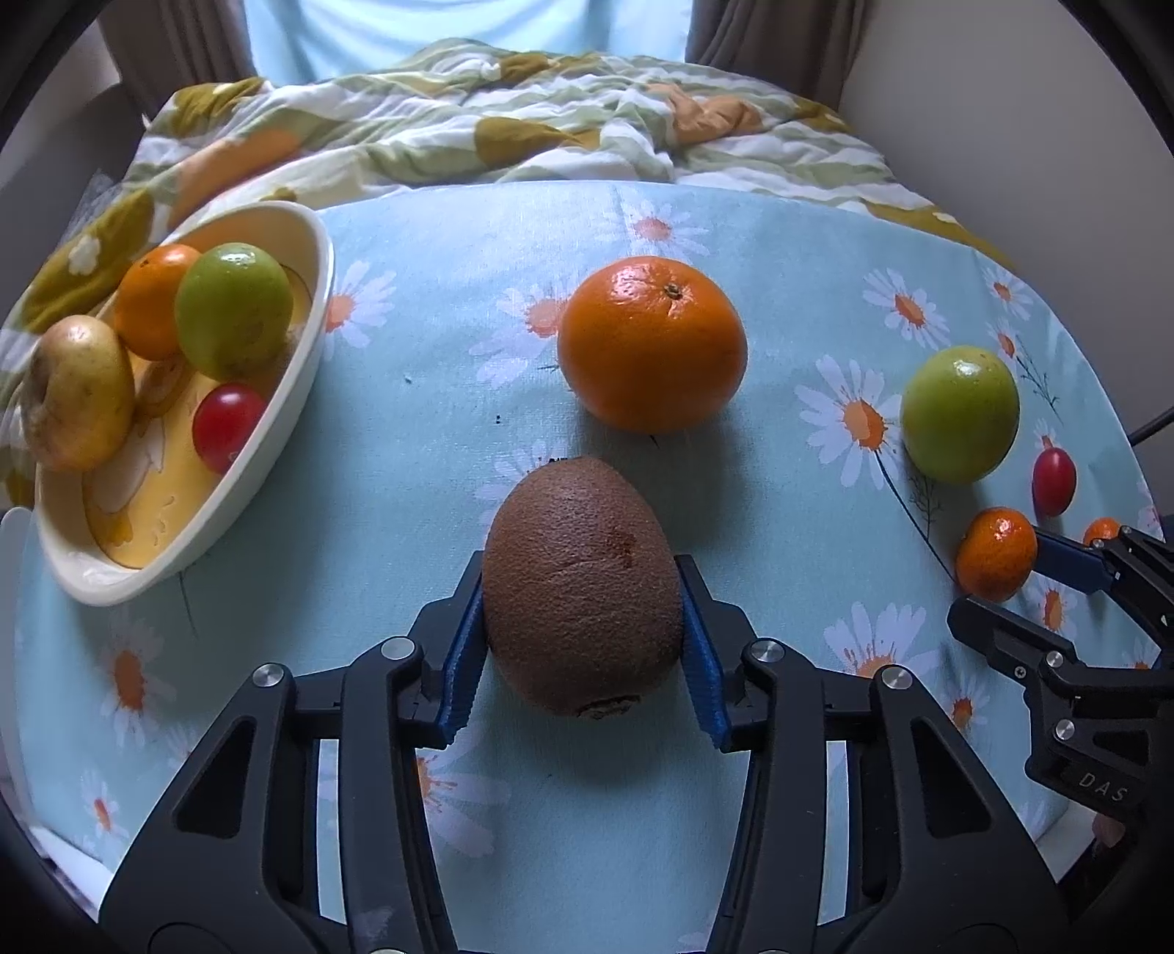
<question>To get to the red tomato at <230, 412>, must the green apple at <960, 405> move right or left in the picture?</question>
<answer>left</answer>
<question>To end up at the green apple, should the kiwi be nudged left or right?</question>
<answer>right</answer>
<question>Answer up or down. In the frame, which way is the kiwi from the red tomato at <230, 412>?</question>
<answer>down</answer>
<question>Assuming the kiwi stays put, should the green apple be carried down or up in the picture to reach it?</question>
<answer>down</answer>
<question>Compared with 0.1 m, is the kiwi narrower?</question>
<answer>yes</answer>
